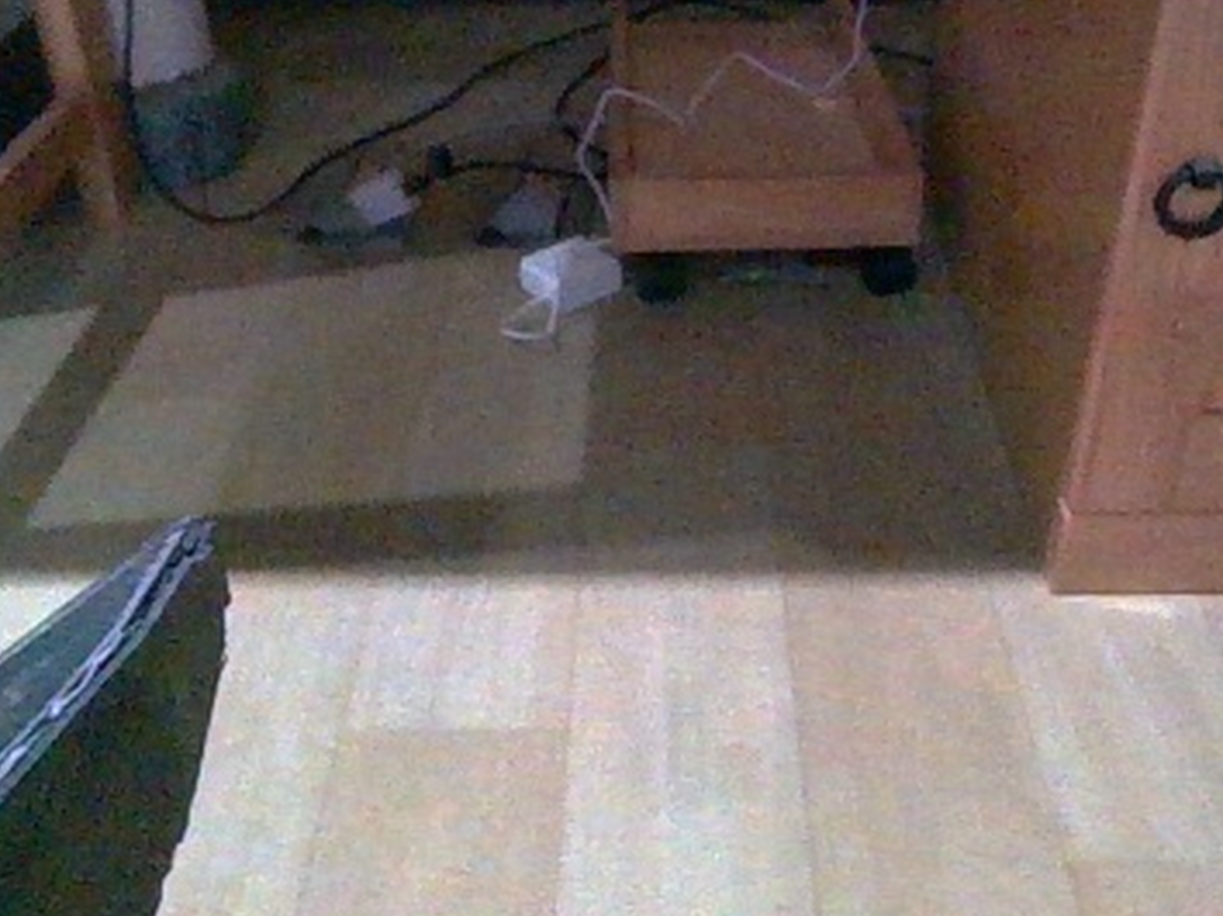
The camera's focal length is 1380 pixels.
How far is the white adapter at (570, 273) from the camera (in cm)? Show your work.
Real size ≈ 8.1 cm
Endpoints: (525, 292), (615, 256)
Size in pixels = √((615 − 525)² + (292 − 256)²) = 97 px
Distance from the camera = focal length × real size / size in pixels = 1380 × 8.1 / 97 = 115.2 cm
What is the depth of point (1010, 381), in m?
0.925
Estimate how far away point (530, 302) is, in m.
1.149
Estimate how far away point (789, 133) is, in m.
1.263
